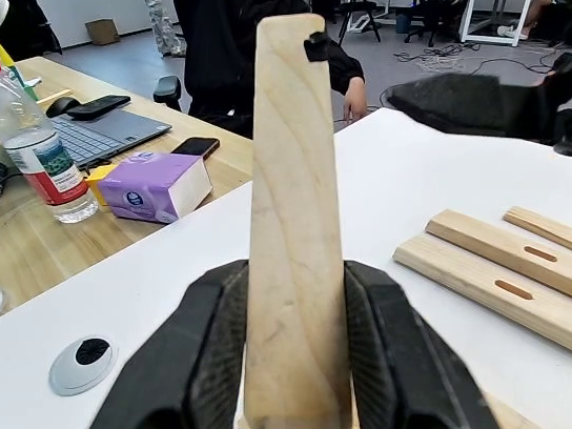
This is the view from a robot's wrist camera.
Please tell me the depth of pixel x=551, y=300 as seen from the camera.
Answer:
Roughly 28.5 centimeters.
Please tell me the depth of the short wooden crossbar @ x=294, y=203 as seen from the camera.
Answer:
Roughly 9.8 centimeters.
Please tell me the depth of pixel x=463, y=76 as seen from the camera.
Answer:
Roughly 13.7 centimeters.
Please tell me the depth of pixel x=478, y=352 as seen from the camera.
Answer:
Roughly 26.5 centimeters.
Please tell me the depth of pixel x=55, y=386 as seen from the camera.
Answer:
Roughly 27.5 centimeters.
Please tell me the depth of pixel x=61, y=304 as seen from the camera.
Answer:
Roughly 34.9 centimeters.
